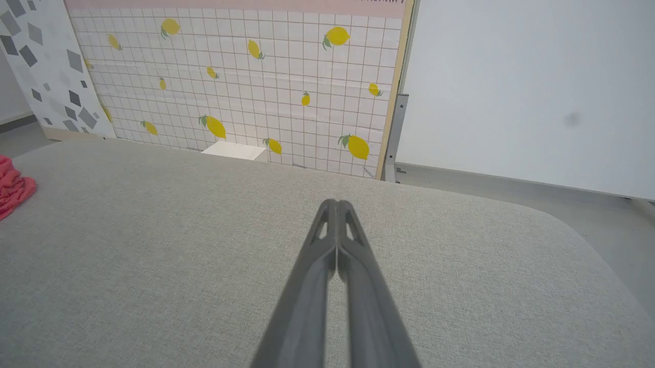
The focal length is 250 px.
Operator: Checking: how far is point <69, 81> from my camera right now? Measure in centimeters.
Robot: About 106.0 cm.
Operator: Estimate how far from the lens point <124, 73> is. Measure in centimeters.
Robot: About 98.6 cm.
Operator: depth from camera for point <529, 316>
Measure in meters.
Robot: About 0.242 m.
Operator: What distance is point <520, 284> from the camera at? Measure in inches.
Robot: About 10.7 in.
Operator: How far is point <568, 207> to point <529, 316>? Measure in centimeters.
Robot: About 110.9 cm.
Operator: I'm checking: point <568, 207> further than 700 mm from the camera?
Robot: Yes.
